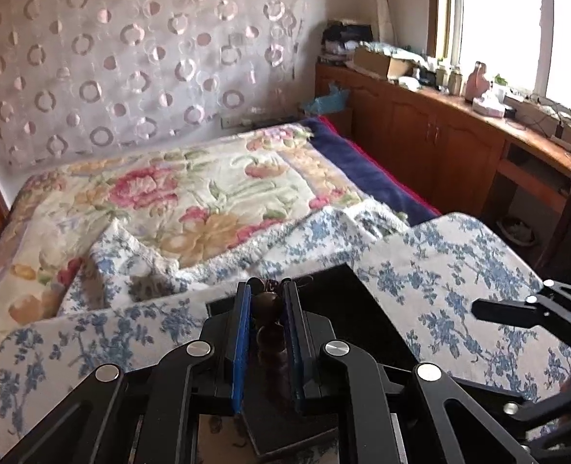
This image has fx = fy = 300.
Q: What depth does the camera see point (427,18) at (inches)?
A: 54.8 inches
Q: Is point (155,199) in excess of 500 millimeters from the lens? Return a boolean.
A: true
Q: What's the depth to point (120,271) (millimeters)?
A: 626 millimeters
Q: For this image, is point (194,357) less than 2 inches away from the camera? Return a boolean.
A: false
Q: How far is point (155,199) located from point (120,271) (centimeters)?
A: 38.3 centimeters
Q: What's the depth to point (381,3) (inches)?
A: 59.4 inches
